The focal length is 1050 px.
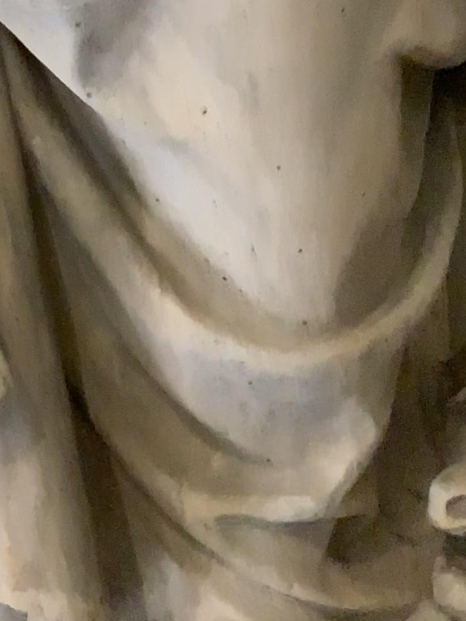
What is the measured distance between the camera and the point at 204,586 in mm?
1356

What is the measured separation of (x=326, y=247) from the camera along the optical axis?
1148mm

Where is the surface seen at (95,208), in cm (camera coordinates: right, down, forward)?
(-16, -12, 122)

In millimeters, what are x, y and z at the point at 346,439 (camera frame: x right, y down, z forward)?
(136, 154, 1287)

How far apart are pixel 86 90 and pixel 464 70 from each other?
594 millimetres

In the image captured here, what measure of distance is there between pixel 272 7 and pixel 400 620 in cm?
85

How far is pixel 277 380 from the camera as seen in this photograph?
1.20 meters

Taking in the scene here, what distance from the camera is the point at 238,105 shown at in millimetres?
1064

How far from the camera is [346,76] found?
107 centimetres

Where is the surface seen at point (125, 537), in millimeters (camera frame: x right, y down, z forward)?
(-147, 308, 1453)

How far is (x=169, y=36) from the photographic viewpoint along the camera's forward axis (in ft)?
3.44

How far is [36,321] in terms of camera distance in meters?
1.24

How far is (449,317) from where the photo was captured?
2.15 meters

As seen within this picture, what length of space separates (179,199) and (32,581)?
0.47m

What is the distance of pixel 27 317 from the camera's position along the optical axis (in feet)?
4.01
